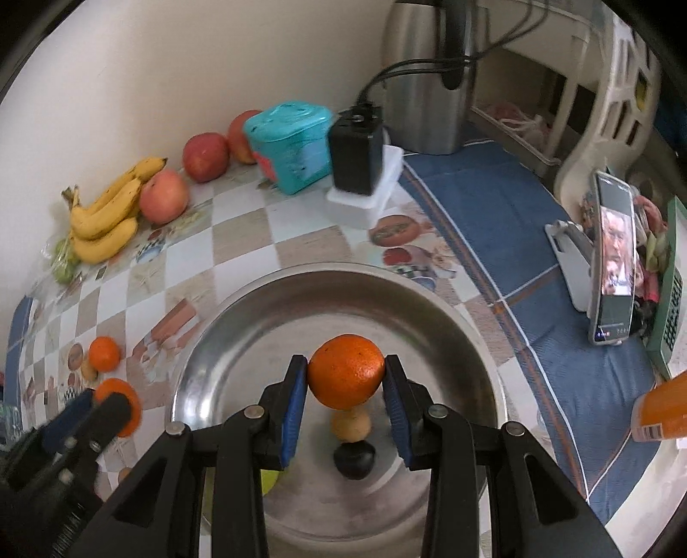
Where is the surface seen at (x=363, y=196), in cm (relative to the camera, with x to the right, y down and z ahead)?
(1.9, -9.0, 23.0)

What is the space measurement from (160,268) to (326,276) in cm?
20.9

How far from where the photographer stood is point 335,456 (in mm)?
145

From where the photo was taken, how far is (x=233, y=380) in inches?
7.42

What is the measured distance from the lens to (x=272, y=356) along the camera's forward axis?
19.6 centimetres

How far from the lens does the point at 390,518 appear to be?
13.2cm

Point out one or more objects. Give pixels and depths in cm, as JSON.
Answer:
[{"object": "bowl", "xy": [451, 309], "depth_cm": 16.8}]

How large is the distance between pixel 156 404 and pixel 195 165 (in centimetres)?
29.7

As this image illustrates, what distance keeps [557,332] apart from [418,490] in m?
0.18

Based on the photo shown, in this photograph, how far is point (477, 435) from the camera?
2.76 inches

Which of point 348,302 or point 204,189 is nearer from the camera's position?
point 348,302

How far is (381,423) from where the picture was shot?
168mm

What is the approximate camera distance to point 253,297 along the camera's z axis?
0.622 ft

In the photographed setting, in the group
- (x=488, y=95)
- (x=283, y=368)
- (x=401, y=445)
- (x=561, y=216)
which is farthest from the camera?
(x=488, y=95)

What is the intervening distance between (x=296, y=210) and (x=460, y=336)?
0.673 ft

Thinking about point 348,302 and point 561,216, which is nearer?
point 348,302

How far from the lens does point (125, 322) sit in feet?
0.74

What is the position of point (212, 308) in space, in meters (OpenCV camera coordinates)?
(-0.120, 0.012, 0.221)
